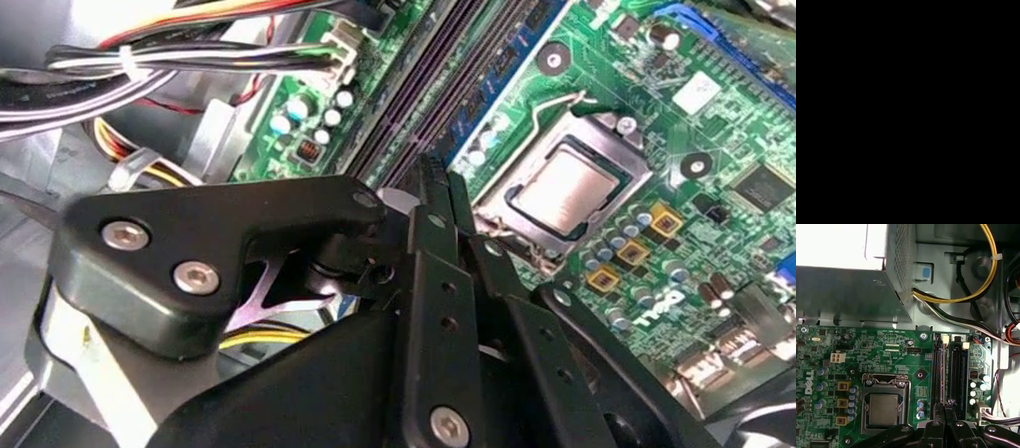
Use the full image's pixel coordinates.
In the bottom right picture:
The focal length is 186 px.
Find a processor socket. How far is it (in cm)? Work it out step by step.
Position in the image: (883, 407)
Edges: (862, 404), (909, 405)
Span in the image = sqrt((909 - 862)^2 + (405 - 404)^2) = 47 px
Actual span: about 5.0 cm
Distance from the camera = focal length * actual span / span in the image = 186 * 5.0 / 47 = 19.8 cm
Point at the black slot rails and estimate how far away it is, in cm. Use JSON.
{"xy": [957, 369], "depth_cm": 19.8}
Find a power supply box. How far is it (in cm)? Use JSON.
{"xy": [831, 252], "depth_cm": 6.7}
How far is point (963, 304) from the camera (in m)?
0.222
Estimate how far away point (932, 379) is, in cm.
20.3
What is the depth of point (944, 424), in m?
0.103
